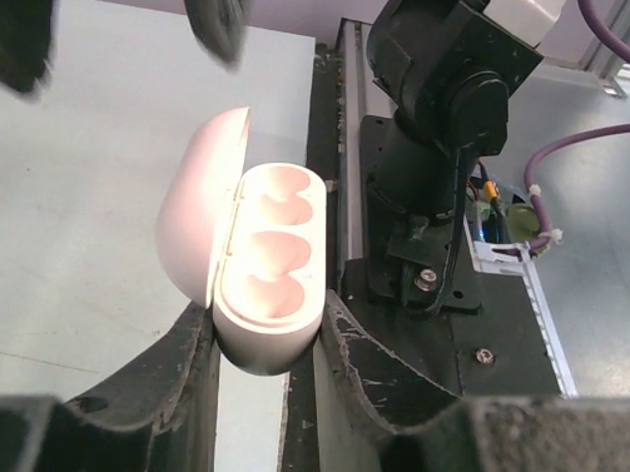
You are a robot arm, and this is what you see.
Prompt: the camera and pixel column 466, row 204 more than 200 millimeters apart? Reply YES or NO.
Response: YES.

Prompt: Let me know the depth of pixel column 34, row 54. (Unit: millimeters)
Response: 121 millimeters.

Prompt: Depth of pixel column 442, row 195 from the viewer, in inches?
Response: 14.0 inches.

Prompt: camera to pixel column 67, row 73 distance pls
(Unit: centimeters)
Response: 44.7 centimeters.

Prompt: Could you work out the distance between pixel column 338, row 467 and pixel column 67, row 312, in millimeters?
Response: 239 millimeters.

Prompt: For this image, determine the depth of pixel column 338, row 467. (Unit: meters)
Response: 0.087 meters.

